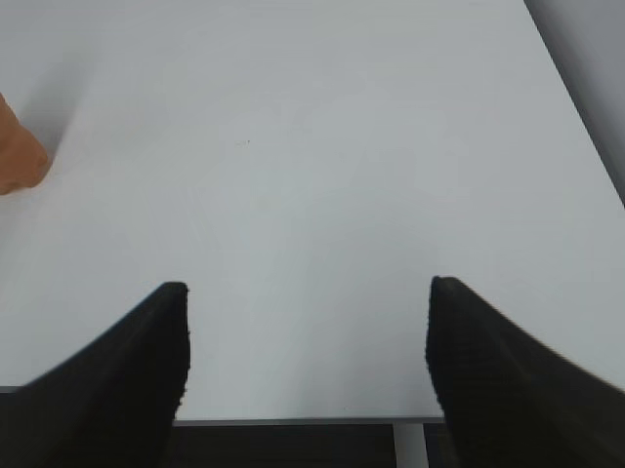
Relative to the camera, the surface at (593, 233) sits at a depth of 40.9 centimetres.
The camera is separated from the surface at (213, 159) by 48.3 centimetres.
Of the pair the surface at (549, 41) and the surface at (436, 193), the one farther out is the surface at (549, 41).
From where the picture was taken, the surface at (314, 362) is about 35.5 centimetres away.
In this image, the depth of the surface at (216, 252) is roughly 41.7 centimetres.
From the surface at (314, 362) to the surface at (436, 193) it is 19.5 centimetres.
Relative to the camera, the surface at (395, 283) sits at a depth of 39.1 centimetres.
